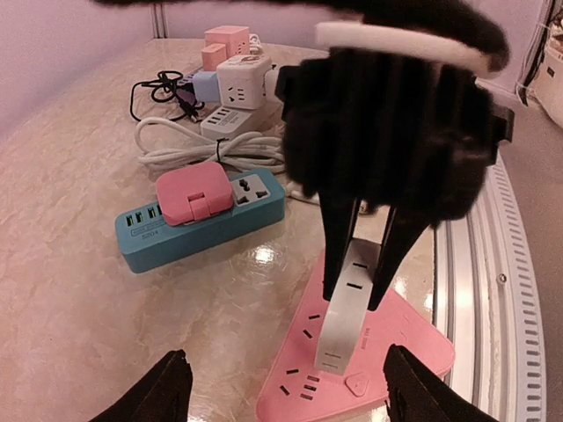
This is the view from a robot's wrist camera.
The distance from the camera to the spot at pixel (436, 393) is 6.1 centimeters.
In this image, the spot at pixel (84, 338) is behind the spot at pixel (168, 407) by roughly 13.3 centimeters.
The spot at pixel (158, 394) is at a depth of 6.9 centimeters.
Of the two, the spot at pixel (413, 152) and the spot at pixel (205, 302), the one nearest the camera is the spot at pixel (413, 152).
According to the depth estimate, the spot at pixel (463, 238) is 29.2 centimeters from the camera.
